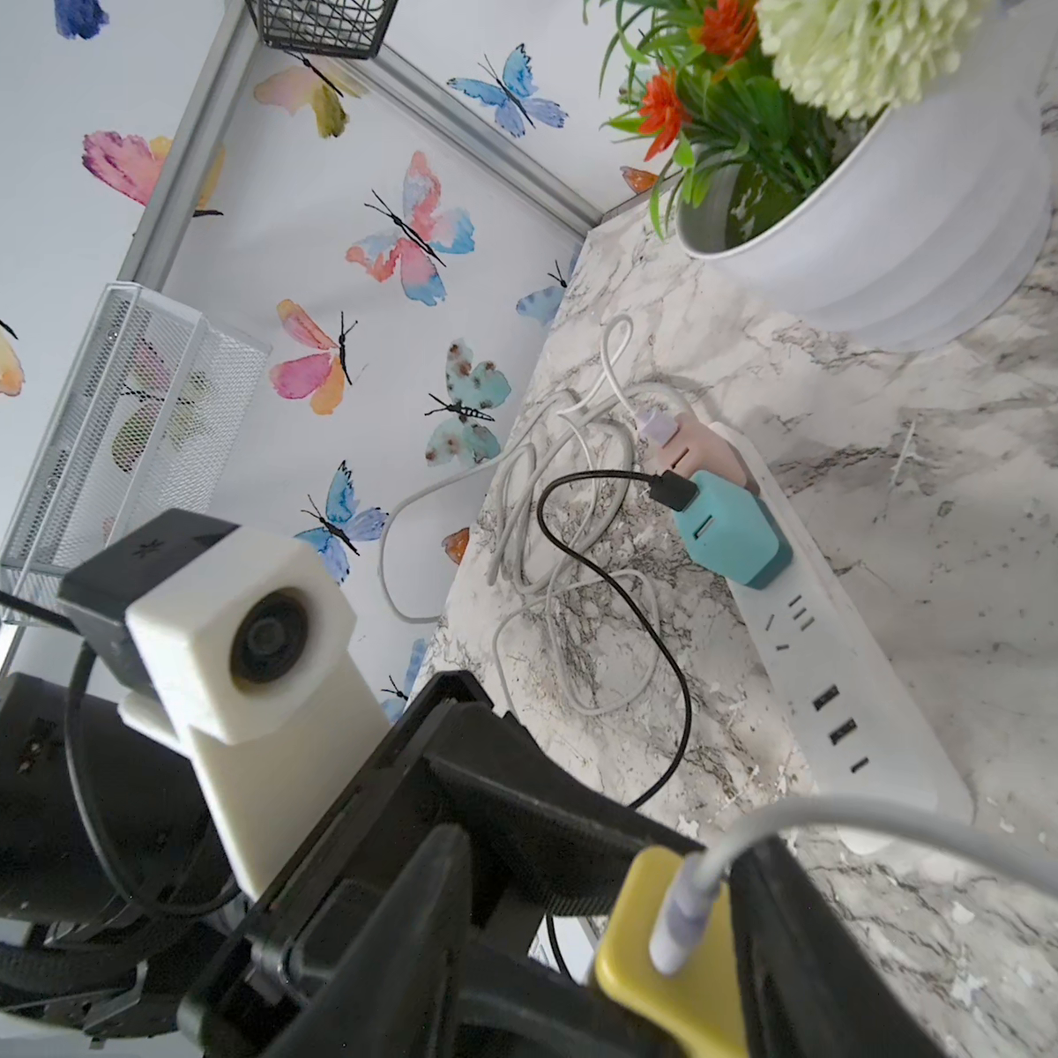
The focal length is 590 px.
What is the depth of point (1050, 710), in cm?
19.6
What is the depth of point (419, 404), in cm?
73.9
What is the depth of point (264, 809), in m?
0.130
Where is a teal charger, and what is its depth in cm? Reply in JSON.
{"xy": [727, 541], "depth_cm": 25.7}
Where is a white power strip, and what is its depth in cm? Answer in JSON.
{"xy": [831, 659], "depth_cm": 24.0}
